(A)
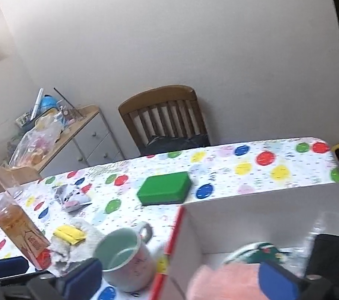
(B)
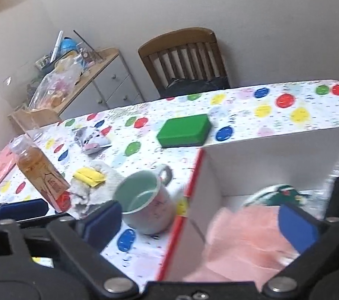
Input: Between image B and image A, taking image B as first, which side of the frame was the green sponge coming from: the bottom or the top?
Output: the top
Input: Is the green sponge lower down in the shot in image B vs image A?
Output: no
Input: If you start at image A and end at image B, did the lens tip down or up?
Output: down
